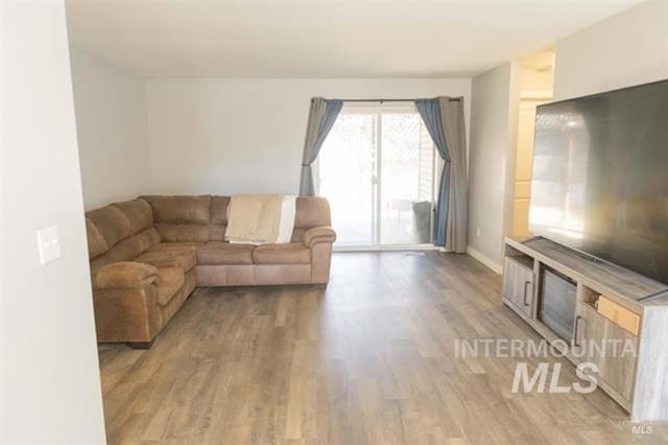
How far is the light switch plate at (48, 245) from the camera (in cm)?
147.6
